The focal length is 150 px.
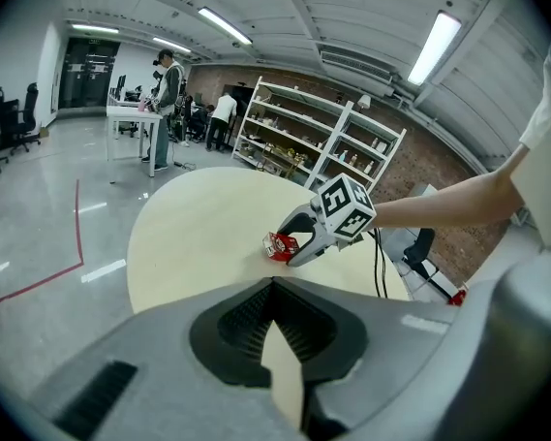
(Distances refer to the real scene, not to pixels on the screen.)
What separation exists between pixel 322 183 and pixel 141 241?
3.278 meters

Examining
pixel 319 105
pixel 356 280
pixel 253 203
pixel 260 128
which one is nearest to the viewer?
pixel 356 280

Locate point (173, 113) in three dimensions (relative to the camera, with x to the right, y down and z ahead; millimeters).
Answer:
(-1320, -1371, 1362)

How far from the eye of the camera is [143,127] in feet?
4.615

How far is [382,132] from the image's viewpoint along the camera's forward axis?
1930 millimetres

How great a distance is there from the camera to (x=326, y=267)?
1.292 feet

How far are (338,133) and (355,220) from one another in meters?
2.557

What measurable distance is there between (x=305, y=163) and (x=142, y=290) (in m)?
2.917

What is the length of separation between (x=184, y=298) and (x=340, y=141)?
3.292m

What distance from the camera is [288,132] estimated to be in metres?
2.685

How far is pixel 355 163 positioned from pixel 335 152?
0.613m

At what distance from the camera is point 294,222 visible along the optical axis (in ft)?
1.140

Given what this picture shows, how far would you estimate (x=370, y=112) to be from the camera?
217.0 centimetres

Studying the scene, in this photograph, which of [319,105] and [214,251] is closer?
[214,251]

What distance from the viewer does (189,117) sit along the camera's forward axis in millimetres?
3004

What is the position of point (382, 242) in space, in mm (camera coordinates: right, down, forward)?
(2034, 452, 2450)

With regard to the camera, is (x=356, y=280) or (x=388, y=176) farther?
(x=388, y=176)

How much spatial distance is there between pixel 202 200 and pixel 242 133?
11.044 ft

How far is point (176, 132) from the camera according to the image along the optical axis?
1.556 metres

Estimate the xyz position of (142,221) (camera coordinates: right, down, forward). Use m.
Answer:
(-0.286, 0.008, 0.248)

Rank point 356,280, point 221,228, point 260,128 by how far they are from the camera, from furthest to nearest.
1. point 260,128
2. point 356,280
3. point 221,228

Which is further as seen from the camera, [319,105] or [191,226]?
[319,105]

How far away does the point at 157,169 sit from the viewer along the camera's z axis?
157.6cm
